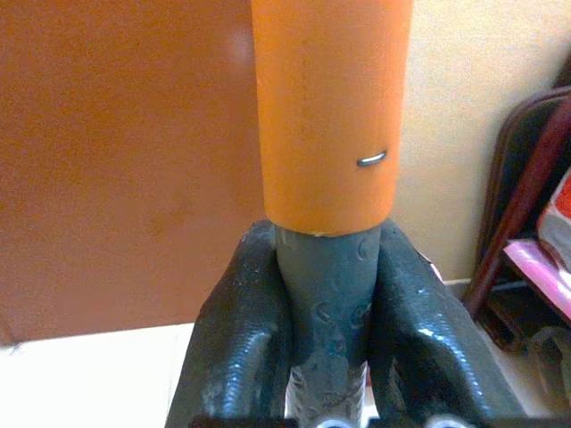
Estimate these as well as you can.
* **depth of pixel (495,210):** 894 mm
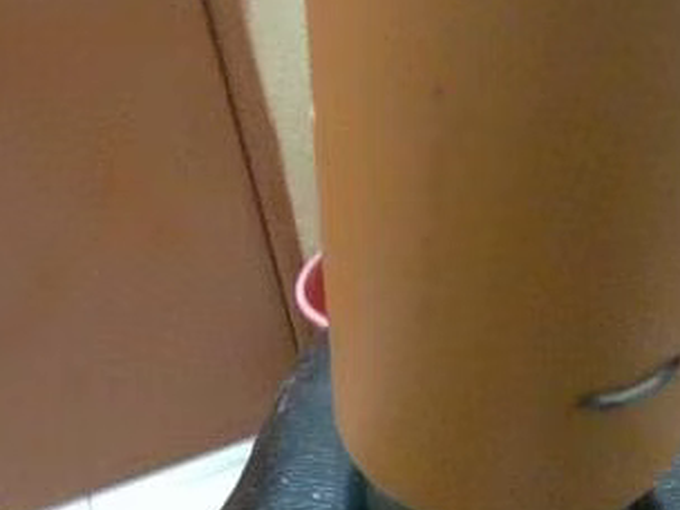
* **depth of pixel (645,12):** 52 mm
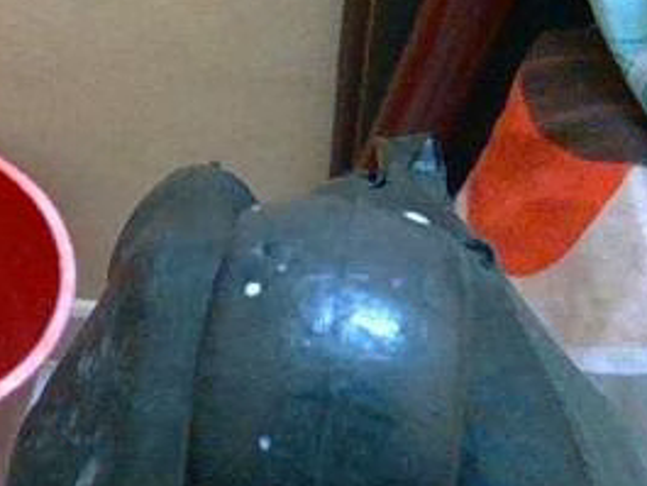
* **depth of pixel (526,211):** 491 mm
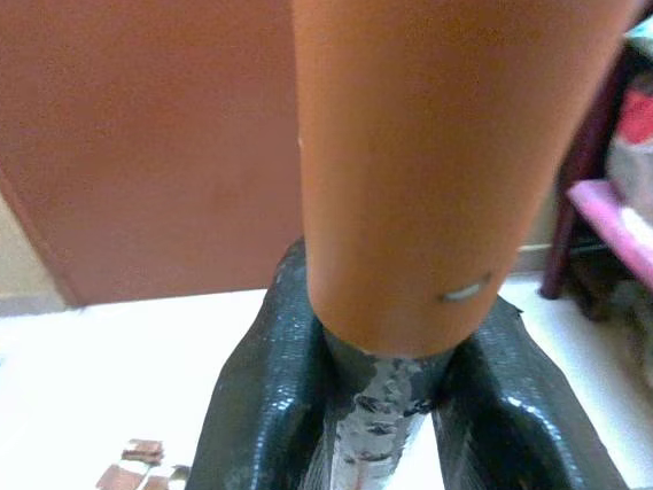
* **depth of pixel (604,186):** 902 mm
